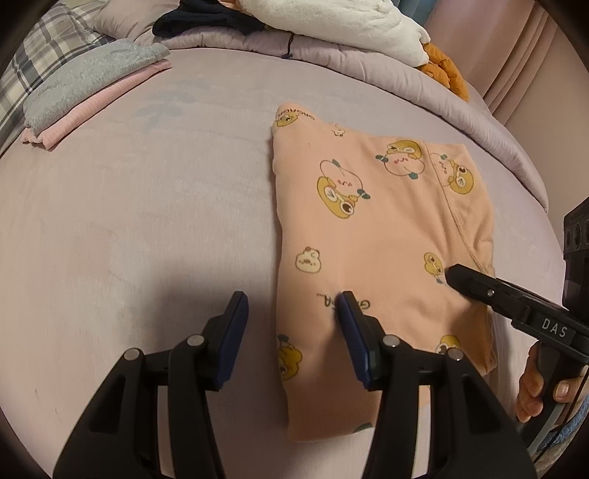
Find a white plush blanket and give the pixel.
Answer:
(339, 22)

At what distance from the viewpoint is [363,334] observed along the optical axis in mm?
81

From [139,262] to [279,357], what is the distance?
10.4 cm

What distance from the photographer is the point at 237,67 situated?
30.1 cm

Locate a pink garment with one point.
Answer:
[110,99]

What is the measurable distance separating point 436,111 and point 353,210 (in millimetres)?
487

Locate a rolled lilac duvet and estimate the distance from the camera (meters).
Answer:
(368, 62), 0.356 meters

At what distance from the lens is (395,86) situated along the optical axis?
0.378 m

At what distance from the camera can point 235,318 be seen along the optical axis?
9.4 centimetres

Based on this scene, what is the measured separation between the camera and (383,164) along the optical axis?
6.93 inches

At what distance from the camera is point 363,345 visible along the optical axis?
2.97 inches

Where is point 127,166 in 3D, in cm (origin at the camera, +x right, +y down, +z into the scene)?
(-15.0, -6.7, 15.3)

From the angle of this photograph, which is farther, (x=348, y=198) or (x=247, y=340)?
(x=348, y=198)

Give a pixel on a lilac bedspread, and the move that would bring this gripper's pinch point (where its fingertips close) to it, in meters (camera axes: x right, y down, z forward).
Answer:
(140, 206), offset (-0.116, -0.062, 0.008)

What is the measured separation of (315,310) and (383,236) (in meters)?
0.072

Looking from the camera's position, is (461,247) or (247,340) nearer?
(247,340)

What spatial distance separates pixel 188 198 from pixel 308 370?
13.9 centimetres

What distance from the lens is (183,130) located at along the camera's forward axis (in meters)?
0.188

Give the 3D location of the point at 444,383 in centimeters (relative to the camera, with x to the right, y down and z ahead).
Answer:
(5.1, 4.9, 5.4)

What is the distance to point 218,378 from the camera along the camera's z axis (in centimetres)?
6.3

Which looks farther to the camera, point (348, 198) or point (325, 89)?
point (325, 89)
